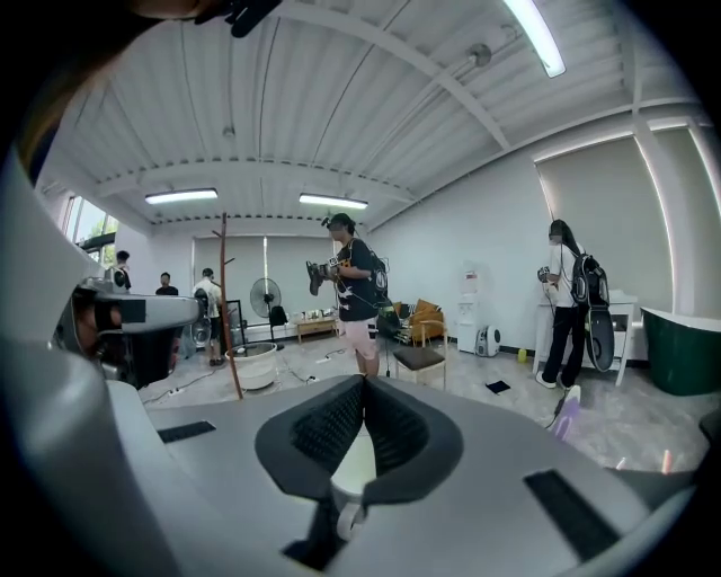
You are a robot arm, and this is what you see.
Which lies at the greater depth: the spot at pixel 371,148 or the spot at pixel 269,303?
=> Looks like the spot at pixel 269,303.
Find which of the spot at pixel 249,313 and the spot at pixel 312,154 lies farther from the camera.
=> Probably the spot at pixel 249,313.
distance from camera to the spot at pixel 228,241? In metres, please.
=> That's 3.63 metres.
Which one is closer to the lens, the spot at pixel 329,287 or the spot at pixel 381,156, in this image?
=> I'd say the spot at pixel 381,156.
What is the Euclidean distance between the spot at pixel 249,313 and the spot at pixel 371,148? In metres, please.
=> About 4.45 metres apart.
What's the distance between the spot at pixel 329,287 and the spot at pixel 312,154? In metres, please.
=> My estimate is 3.46 metres.
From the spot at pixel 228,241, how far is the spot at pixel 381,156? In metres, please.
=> Roughly 4.10 metres.
